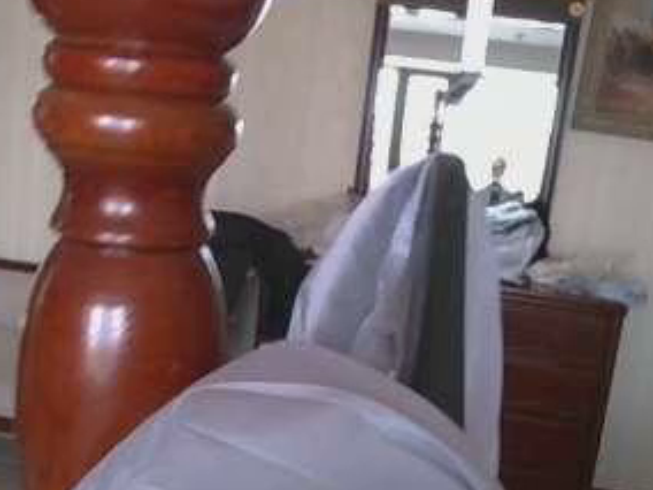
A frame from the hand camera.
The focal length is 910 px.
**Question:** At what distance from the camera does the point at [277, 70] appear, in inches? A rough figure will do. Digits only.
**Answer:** 133

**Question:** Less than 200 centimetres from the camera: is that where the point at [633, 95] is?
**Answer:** no

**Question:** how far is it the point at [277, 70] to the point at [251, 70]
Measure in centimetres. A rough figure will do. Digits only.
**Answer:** 9

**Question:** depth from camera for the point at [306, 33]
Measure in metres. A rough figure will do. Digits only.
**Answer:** 3.35

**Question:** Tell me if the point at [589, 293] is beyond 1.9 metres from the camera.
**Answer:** yes

